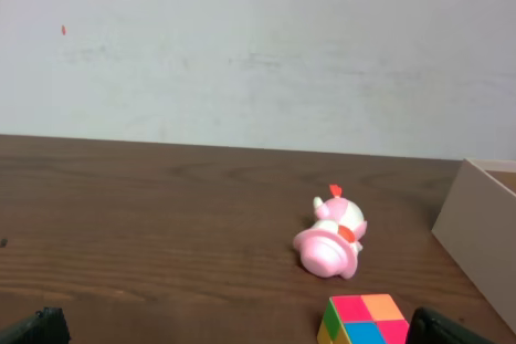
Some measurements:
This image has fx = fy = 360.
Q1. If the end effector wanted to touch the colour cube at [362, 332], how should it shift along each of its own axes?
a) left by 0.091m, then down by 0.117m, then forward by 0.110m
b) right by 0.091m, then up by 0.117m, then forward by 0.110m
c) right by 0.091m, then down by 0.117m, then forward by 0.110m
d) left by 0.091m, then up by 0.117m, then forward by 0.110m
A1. c

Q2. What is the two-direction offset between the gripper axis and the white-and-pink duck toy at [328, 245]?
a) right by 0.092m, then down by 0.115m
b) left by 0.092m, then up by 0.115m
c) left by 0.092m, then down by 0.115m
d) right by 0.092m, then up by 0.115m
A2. a

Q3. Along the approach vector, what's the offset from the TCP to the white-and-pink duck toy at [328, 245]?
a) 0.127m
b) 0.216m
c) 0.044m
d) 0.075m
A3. b

